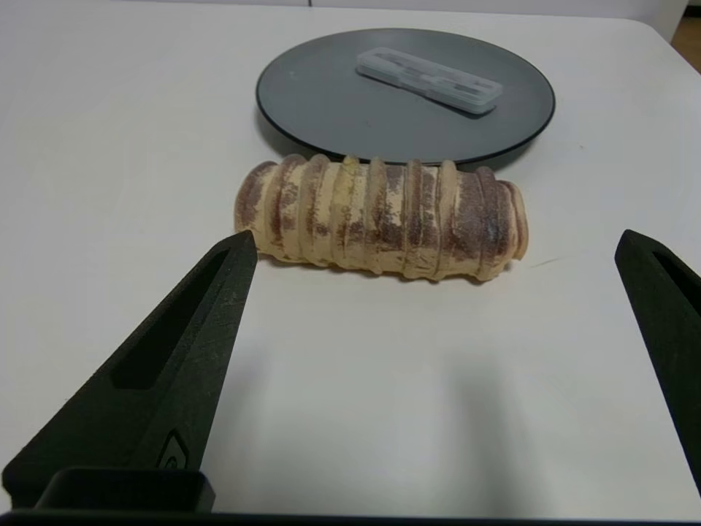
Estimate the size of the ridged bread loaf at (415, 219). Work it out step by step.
True size ~ 15.1 cm
Opposite edges: (234, 209), (527, 226)
Apparent size = sqrt((527 - 234)**2 + (226 - 209)**2) = 293 px
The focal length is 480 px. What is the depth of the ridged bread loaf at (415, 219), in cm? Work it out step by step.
Depth = focal length * true size / apparent size = 480 * 15.1 / 293 = 24.7 cm
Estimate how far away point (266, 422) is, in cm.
19.4
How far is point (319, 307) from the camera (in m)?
0.239
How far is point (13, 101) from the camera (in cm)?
38.0
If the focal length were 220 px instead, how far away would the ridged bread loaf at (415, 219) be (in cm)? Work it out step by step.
Depth = focal length * true size / apparent size = 220 * 15.1 / 293 = 11.3 cm
